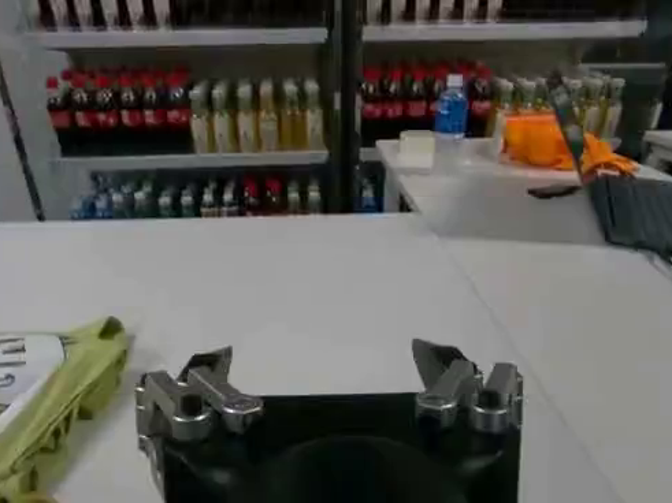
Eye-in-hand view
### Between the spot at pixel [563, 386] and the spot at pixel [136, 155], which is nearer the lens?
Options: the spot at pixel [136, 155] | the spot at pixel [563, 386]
the spot at pixel [563, 386]

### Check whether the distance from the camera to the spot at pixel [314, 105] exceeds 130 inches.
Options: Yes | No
No

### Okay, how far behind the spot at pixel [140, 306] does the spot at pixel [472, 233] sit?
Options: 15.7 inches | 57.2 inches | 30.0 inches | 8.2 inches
8.2 inches

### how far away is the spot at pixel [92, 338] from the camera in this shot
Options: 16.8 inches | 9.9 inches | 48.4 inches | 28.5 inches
16.8 inches

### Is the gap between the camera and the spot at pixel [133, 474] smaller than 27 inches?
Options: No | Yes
Yes

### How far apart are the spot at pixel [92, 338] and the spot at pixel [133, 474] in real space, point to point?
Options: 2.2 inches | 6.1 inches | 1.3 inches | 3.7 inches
6.1 inches

